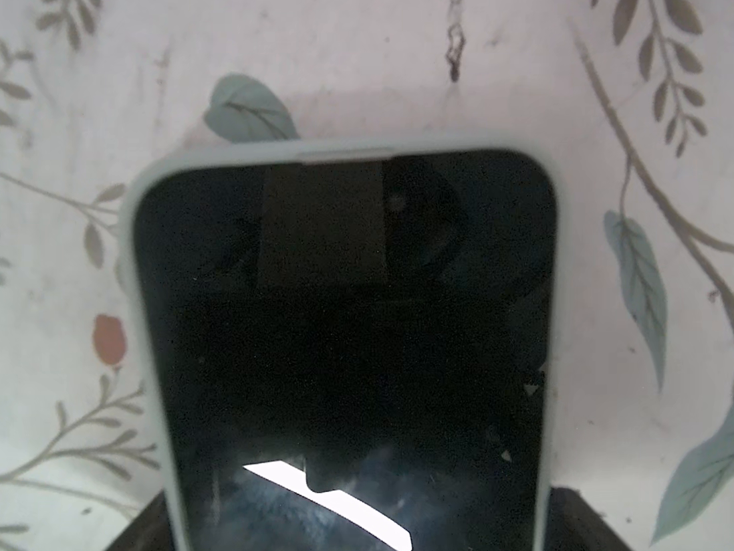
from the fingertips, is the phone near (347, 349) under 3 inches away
yes
